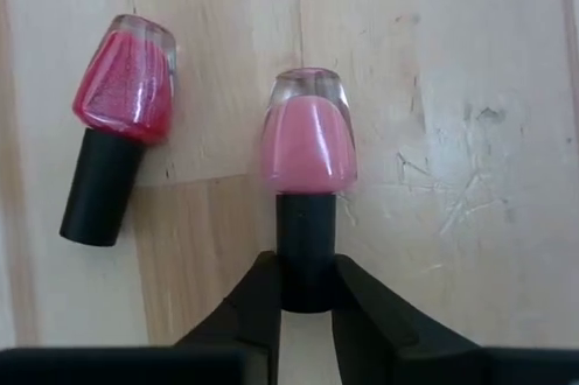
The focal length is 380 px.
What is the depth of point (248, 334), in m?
0.062
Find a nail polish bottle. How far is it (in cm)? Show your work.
Location: (123, 105)
Opposite edges: (71, 239), (157, 24)
Span in pixels = √((157 − 71)² + (239 − 24)²) = 232 px
Real span ≈ 6.8 cm
Distance = focal length × real span ÷ span in pixels = 380 × 6.8 ÷ 232 = 11.1 cm
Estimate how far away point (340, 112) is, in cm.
10.7
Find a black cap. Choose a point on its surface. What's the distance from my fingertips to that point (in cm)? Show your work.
Where the fingertips would meet: at (305, 270), depth ≈ 10.9 cm
Black cap: at (110, 156), depth ≈ 10.7 cm
Ahead = object depth − fingertip depth = 10.7 − 10.9 = -0.2 cm
Right of the fingertips ≈ -5.5 cm
Down from the fingertips ≈ -3.2 cm
Straight-line distance = √(ahead² + right² + down²) = √((-0.2)² + (-5.5)² + (-3.2)²) = 6.4 cm
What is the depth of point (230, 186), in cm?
12.0
